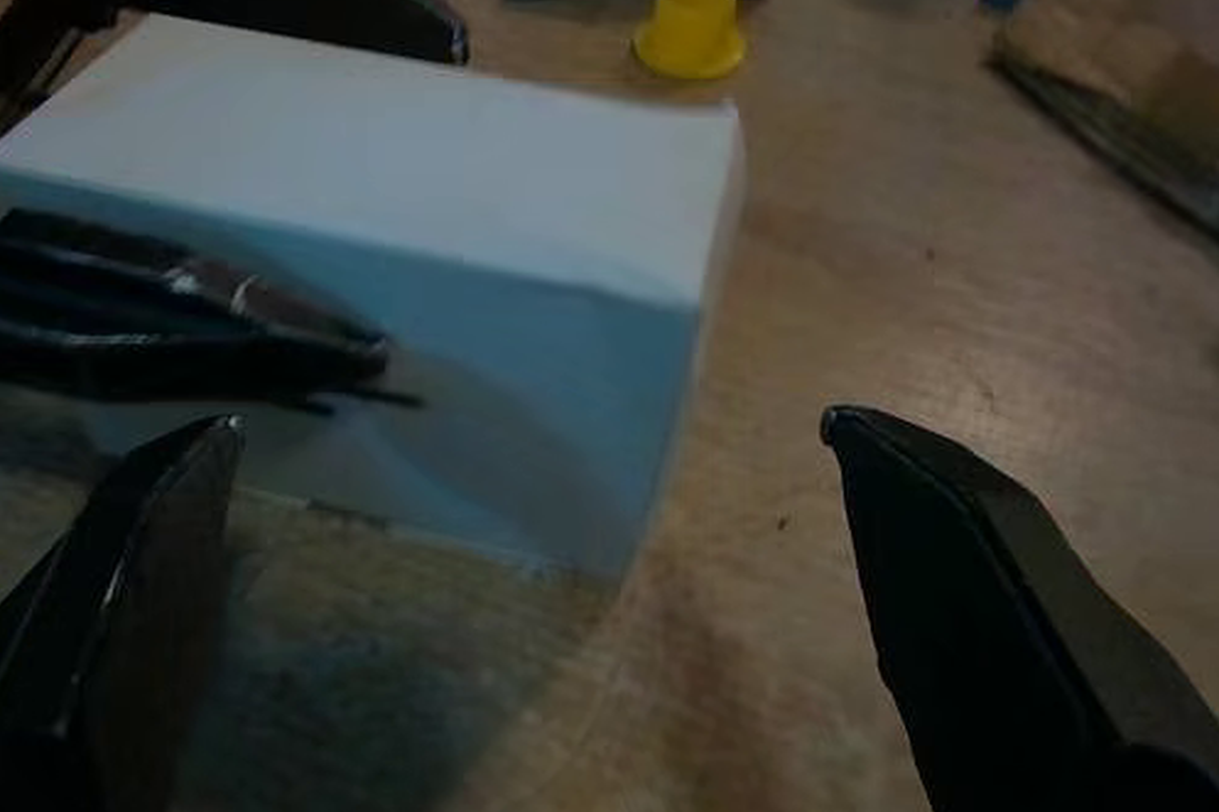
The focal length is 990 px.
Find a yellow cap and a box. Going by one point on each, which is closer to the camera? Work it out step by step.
Yellow cap: pixel (690, 23), depth ~ 25.1 cm
Box: pixel (415, 217), depth ~ 12.2 cm
Comparison: 12.2 < 25.1
Closer to the camera: box
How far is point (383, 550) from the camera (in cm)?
16.2
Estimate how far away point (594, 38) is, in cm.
27.2
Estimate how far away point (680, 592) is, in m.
0.154
